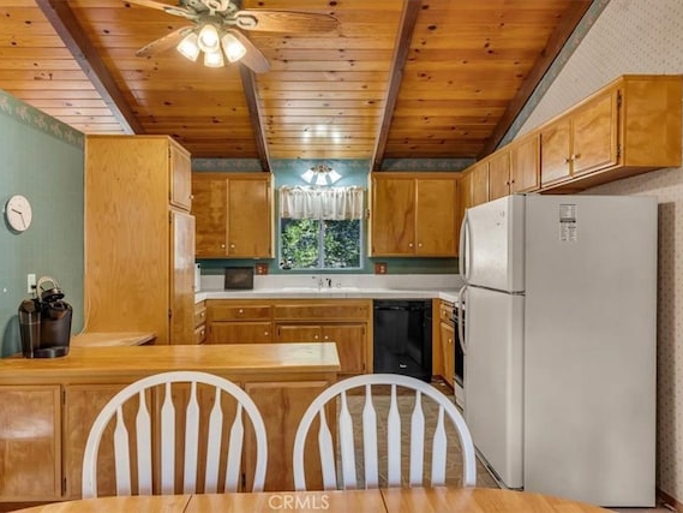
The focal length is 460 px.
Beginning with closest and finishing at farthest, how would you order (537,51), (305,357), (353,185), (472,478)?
(472,478), (305,357), (537,51), (353,185)

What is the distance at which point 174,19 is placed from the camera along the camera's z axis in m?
3.37

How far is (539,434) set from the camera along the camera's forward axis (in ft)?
7.79

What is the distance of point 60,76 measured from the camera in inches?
148

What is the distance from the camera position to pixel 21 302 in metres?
2.38

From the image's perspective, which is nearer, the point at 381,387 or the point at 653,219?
the point at 653,219

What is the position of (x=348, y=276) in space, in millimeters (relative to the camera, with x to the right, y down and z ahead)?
(79, 232, 5222)

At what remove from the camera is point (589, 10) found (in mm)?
3186

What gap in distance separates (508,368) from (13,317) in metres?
2.56

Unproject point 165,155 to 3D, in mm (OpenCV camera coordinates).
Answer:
(-1182, -675, 3040)

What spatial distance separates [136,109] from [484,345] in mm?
3711

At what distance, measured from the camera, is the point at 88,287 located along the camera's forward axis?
3017 millimetres

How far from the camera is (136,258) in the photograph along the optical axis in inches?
119

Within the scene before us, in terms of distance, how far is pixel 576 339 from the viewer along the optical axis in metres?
2.39

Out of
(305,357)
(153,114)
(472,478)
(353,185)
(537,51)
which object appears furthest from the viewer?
(353,185)

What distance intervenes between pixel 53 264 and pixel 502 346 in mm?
2600

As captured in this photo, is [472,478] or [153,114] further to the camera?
[153,114]

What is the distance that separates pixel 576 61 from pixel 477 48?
73cm

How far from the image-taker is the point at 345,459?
1.27 metres

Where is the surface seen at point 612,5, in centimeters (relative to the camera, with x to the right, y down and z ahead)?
(171, -158, 293)

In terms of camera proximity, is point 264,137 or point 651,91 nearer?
point 651,91

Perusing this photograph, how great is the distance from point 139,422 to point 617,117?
2.55 m

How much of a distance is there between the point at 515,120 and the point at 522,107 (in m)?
0.21
